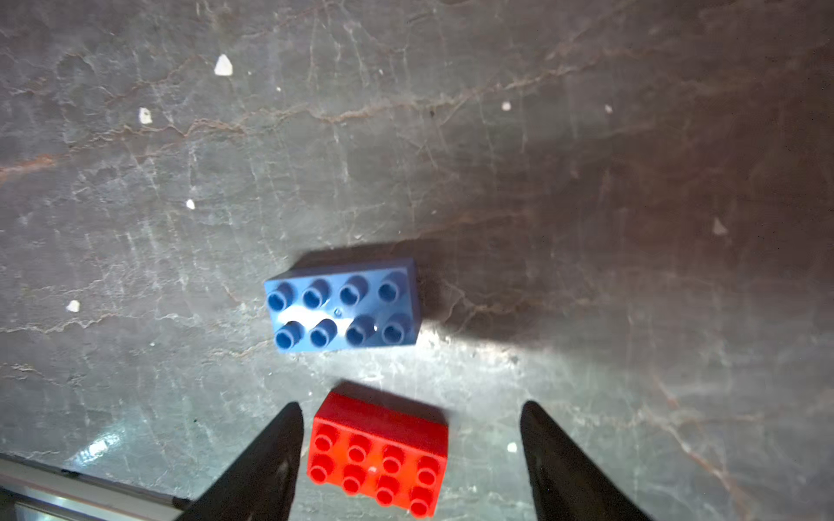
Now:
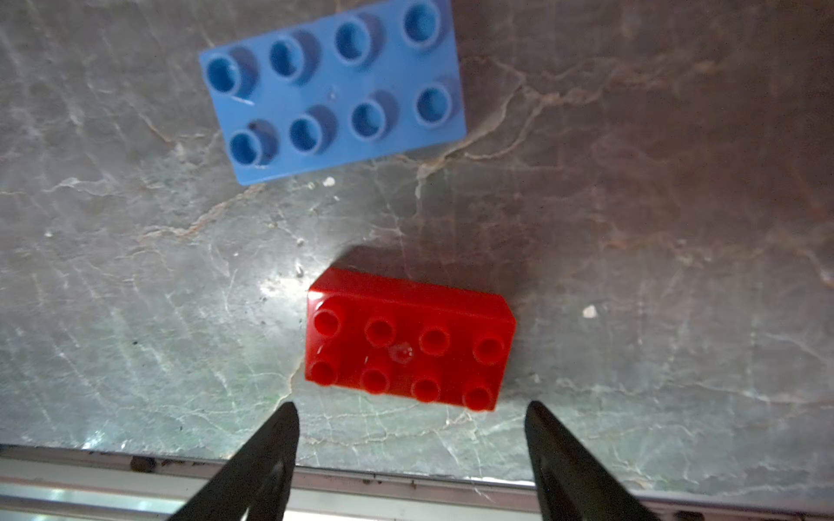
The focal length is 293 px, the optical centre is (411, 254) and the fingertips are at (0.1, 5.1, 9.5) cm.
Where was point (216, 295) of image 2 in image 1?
[253, 397]
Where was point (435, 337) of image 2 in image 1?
[390, 464]
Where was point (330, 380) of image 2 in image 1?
[322, 479]
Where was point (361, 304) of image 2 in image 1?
[345, 434]
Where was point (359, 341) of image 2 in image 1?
[343, 459]
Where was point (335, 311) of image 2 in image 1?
[328, 436]
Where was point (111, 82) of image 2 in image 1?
[208, 264]
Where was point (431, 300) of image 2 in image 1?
[392, 436]
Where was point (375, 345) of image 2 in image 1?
[352, 463]
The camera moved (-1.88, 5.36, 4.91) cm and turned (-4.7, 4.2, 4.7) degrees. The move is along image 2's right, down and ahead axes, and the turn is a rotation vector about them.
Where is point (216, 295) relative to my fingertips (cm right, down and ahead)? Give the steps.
Same point in image 1: (253, 397)
Lens distortion: small, but non-square pixels can throw off triangulation
Estimated depth ≈ 11.2 cm
Right of the camera = (x - centre x) × depth / focal length = (216 - 411) × 11.2 / 293 = -7.5 cm
Down from the camera = (y - centre y) × depth / focal length = (295 - 254) × 11.2 / 293 = 1.6 cm
From the fingertips = (right, down, depth) - fingertips = (-7.5, 1.6, 11.2) - (0.1, 5.1, 9.5) = (-7.6, -3.5, 1.7) cm
If I closed now, would that point be between the fingertips? no
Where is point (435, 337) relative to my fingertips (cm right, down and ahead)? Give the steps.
Same point in image 1: (390, 464)
Lens distortion: small, but non-square pixels can throw off triangulation
Estimated depth ≈ 9.0 cm
Right of the camera ≈ 0.7 cm
Down from the camera ≈ 2.4 cm
From the fingertips = (right, down, depth) - fingertips = (0.7, 2.4, 9.0) - (0.1, 5.1, 9.5) = (0.6, -2.7, -0.5) cm
If I closed now, would that point be between the fingertips? no
